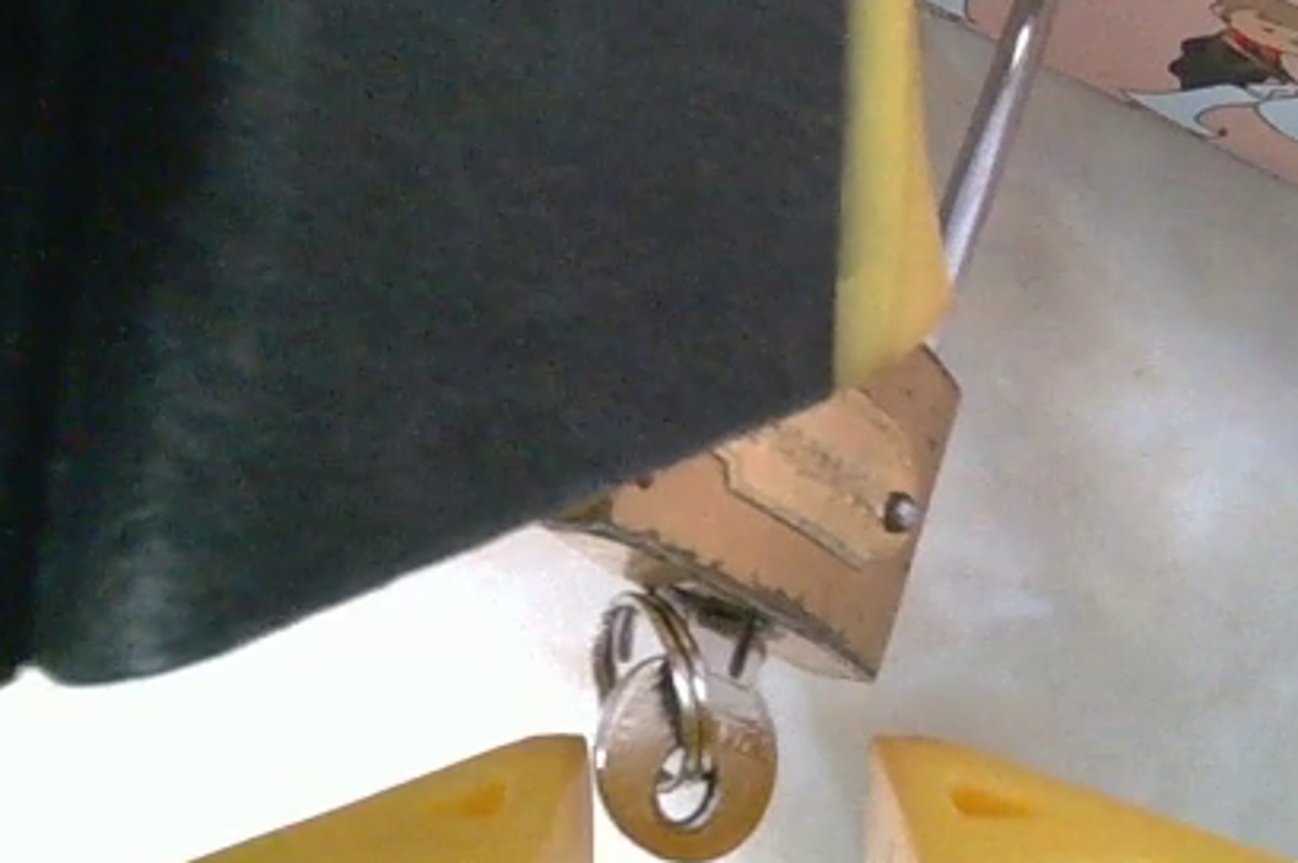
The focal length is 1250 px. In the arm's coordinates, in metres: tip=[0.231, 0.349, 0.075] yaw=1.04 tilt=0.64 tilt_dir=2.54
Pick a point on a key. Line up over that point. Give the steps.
Key: pixel (677, 769)
Where the gripper would land: (732, 799)
Offset right in the image ≈ -0.004 m
Offset up in the image ≈ 0.002 m
Image right, in the arm's axes = (cos(yaw), sin(yaw)) = (cos(1.04), sin(1.04)) = (0.506, 0.862)
Image up, in the arm's axes = (-sin(yaw), cos(yaw)) = (-0.862, 0.506)
Move = offset right * image right + offset up * image up = -0.004 * (0.506, 0.862) + 0.002 * (-0.862, 0.506) = (-0.004, -0.002) m
Goal = tip + move = (0.231, 0.349) + (-0.004, -0.002) = (0.227, 0.347) m
Distance to move = sqrt((-0.004)^2 + (-0.002)^2) = 0.004 m
Lined up before the move (within 0.02 m)? 0.004 < 0.02, so yes
